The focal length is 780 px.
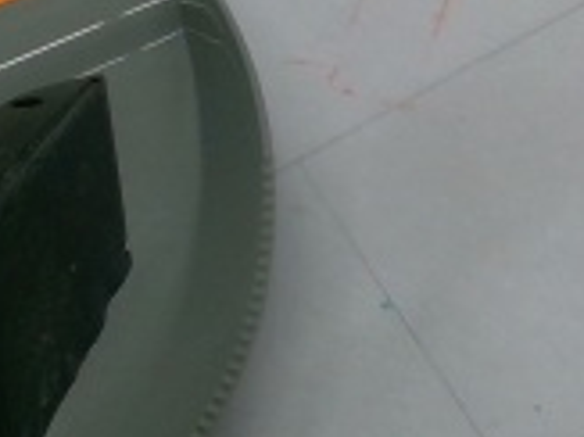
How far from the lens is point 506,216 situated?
0.188 metres

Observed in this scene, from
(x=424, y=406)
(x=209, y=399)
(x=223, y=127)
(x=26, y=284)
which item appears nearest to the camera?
(x=26, y=284)

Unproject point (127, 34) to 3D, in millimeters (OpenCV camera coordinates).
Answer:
(-43, -49, 209)

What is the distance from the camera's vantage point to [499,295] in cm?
18.2

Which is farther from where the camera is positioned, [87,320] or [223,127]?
[223,127]

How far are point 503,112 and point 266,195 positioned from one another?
6.8cm

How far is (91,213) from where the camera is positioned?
95 millimetres

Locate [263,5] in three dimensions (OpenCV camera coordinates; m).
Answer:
(-0.007, -0.058, 0.211)

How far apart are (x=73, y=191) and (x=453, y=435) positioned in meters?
0.113

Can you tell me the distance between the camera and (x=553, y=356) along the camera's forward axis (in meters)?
0.176

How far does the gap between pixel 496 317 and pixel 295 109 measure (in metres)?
0.072

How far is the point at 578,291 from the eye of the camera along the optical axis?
0.594 ft

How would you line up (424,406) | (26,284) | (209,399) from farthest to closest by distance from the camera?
(424,406)
(209,399)
(26,284)

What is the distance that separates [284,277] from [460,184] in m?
0.049

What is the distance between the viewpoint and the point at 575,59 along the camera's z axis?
20.2cm

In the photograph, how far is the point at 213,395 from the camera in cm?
14.7

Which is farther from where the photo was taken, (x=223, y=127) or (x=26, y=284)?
(x=223, y=127)

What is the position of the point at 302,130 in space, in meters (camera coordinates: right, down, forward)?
(0.003, -0.022, 0.198)

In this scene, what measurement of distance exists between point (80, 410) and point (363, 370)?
0.062 metres

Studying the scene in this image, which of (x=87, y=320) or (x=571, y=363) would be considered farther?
(x=571, y=363)

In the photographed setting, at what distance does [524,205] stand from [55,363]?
0.134 m

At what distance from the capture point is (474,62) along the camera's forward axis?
0.203 metres

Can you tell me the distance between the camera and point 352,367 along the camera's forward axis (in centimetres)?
17.7
